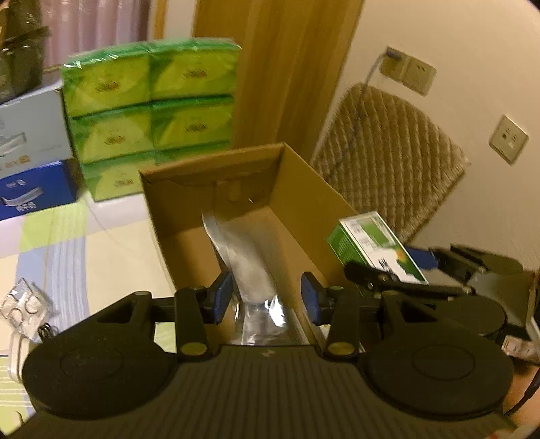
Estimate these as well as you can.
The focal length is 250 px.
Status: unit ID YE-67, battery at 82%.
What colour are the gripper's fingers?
Black

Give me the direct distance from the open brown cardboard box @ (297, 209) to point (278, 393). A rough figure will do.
Looks like 339 mm.

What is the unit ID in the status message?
YE-67

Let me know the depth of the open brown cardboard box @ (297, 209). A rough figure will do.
It's 379 mm away.

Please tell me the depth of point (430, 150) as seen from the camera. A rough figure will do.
It's roughly 503 mm from the lens.

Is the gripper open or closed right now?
Open

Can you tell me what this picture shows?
A black gripper reaches towards an open cardboard box on a white table, with a robot arm holding a green and white item on the right and green packages stacked behind.

